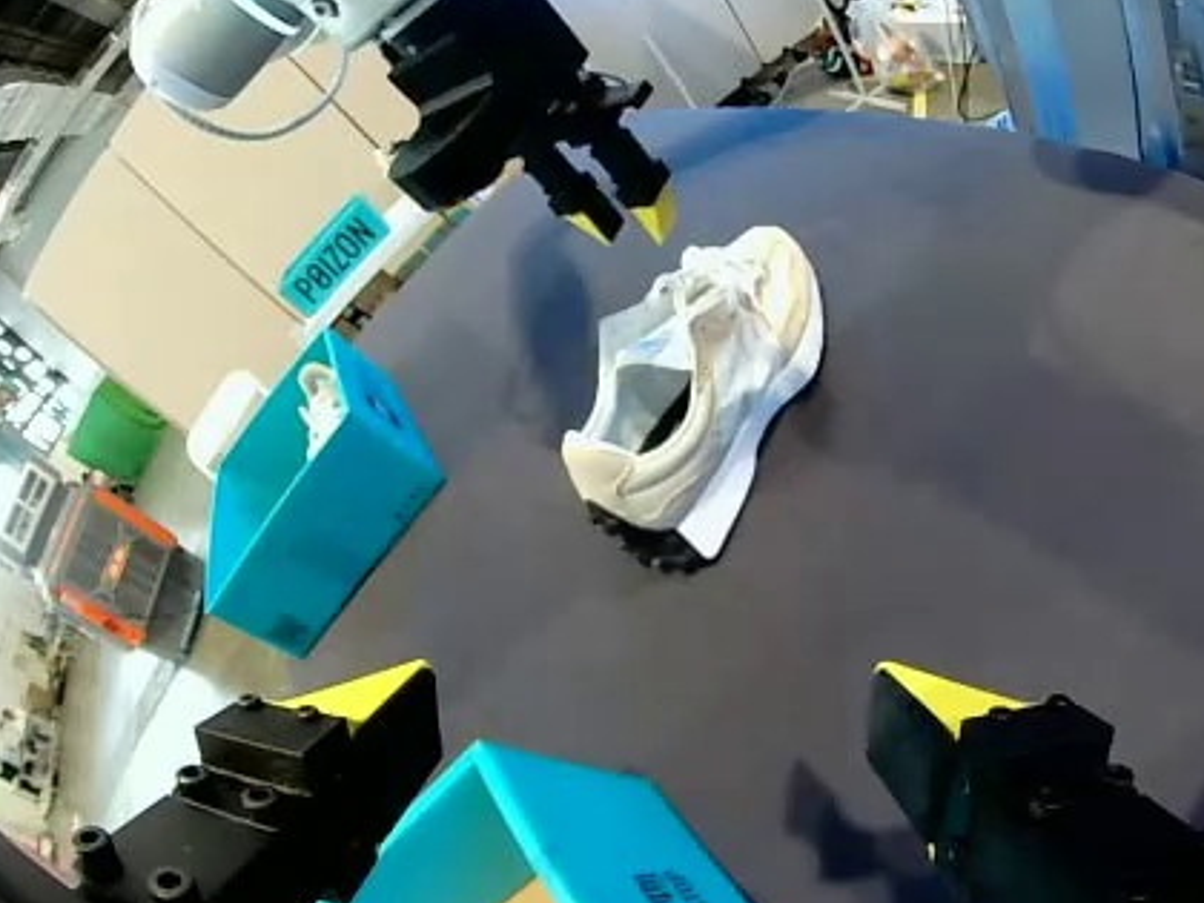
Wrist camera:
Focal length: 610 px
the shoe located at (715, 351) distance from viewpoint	0.380 m.
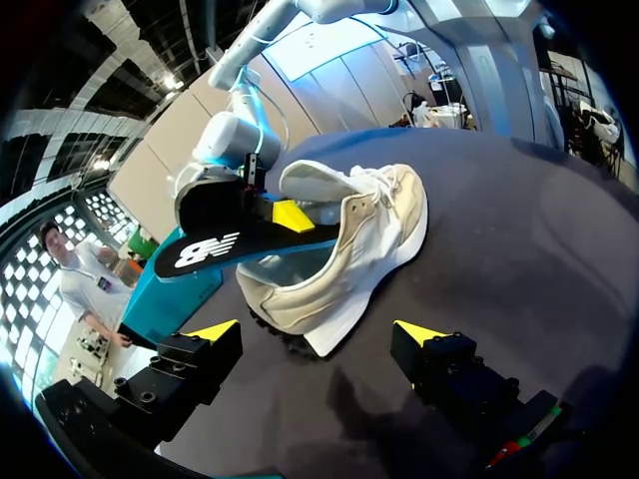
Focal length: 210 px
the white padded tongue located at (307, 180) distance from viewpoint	0.190 m.
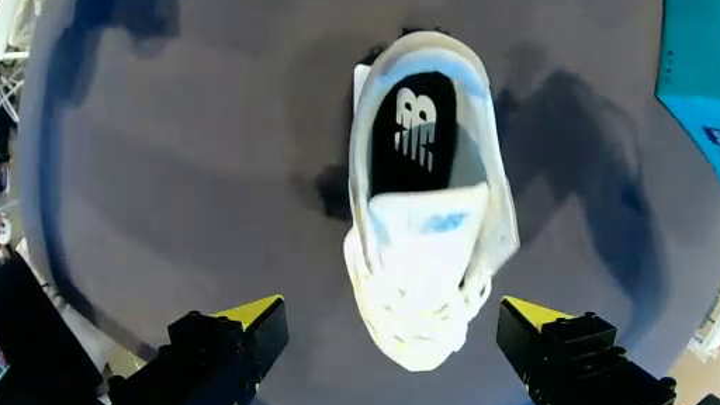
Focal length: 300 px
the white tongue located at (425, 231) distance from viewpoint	0.158 m.
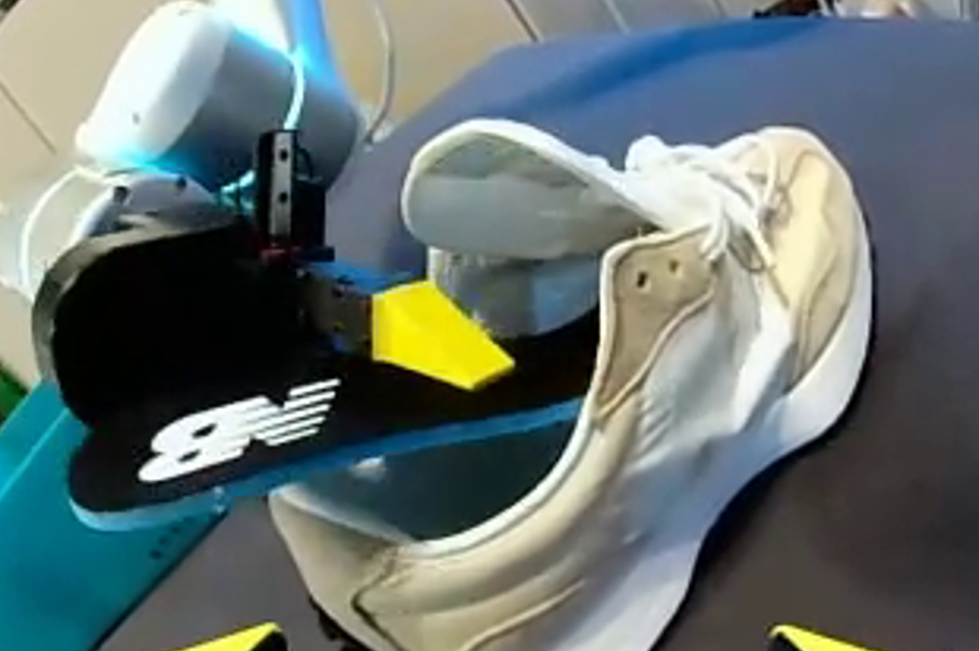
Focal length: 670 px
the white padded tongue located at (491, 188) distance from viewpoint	0.196 m.
